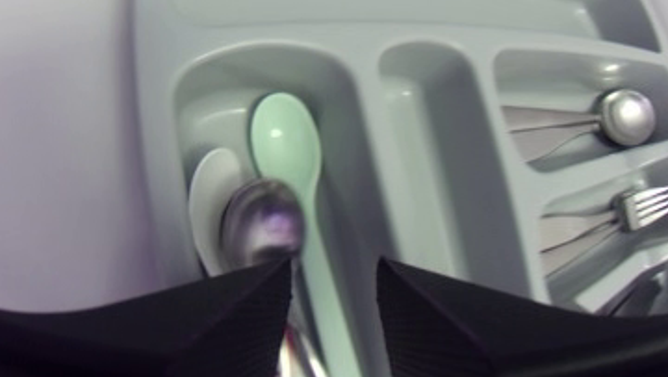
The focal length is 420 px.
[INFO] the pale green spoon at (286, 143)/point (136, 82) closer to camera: point (136, 82)
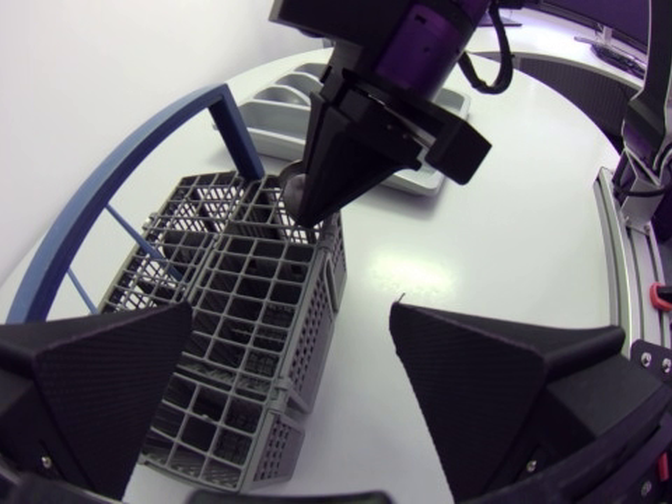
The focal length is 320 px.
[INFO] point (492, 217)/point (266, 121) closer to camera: point (492, 217)
